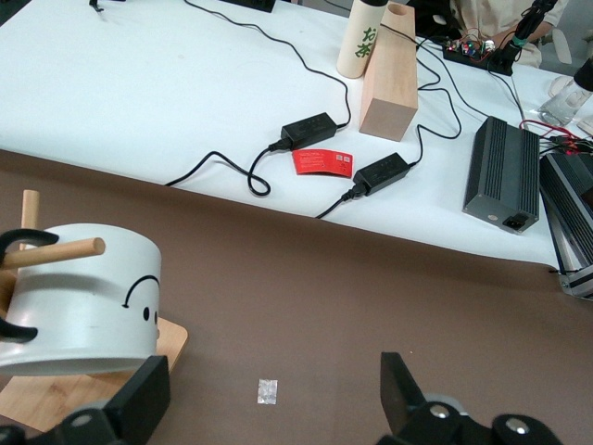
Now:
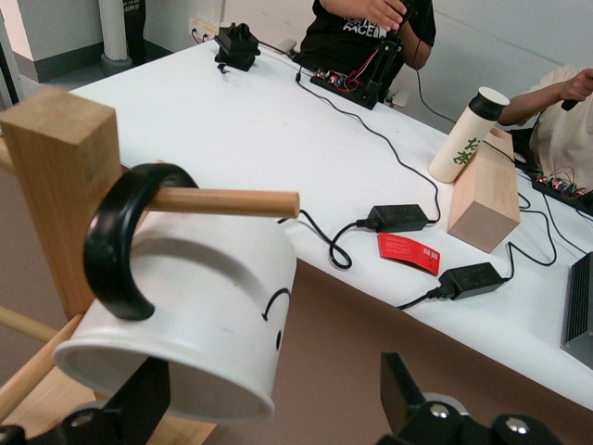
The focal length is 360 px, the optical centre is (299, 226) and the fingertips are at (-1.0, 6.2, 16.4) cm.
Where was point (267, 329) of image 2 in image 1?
[130, 313]
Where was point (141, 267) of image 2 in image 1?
[22, 302]
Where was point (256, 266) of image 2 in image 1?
[108, 274]
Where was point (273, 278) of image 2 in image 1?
[128, 276]
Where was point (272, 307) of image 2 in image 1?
[131, 296]
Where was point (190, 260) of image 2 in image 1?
[55, 288]
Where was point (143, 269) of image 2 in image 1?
[23, 304]
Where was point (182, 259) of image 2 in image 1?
[50, 289]
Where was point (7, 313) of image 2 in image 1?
out of view
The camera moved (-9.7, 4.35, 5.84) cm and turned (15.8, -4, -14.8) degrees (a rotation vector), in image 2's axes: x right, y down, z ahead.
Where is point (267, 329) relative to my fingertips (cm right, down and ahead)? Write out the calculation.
Match in image 1: (130, 313)
Lens distortion: small
Without the rotation = (130, 313) rotated by (-15.8, 4, 14.8) degrees = (115, 374)
Shift in x = 115 - 267 = -152 px
Pixels from centre = 115 - 299 = -184 px
Depth = (focal length * move right - pixels from centre * move ahead) / shift = (360 * (-9.7) - (-184) * 5.84) / (-152) = (-3492 - (-1074.56)) / (-152) = -2417.44 / (-152) = 15.9 cm
Right of the camera = (x - centre x) * depth / focal length = (267 - 299) * 15.9 / 360 = -1.4 cm
Down from the camera = (y - centre y) * depth / focal length = (329 - 226) * 15.9 / 360 = 4.5 cm
From the fingertips = (right, down, depth) - fingertips = (-1.4, 4.5, 15.9) - (-1.0, 6.2, 16.4) = (-0.4, -1.7, -0.5) cm
Would closing now pinch that exact spot? maybe
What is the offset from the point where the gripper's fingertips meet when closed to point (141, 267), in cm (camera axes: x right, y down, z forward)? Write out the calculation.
Match in image 1: (22, 302)
Lens distortion: small
Without the rotation = (22, 302) rotated by (-15.8, 4, 14.8) degrees = (19, 331)
Shift in x = 19 - 141 = -122 px
Pixels from centre = 19 - 299 = -280 px
Depth = (focal length * move right - pixels from centre * move ahead) / shift = (360 * (-9.7) - (-280) * 5.84) / (-122) = (-3492 - (-1635.2)) / (-122) = -1856.8 / (-122) = 15.2 cm
Right of the camera = (x - centre x) * depth / focal length = (141 - 299) * 15.2 / 360 = -6.7 cm
Down from the camera = (y - centre y) * depth / focal length = (267 - 226) * 15.2 / 360 = 1.7 cm
From the fingertips = (right, down, depth) - fingertips = (-6.7, 1.7, 15.2) - (-1.0, 6.2, 16.4) = (-5.7, -4.5, -1.2) cm
Would closing now pinch that exact spot? no
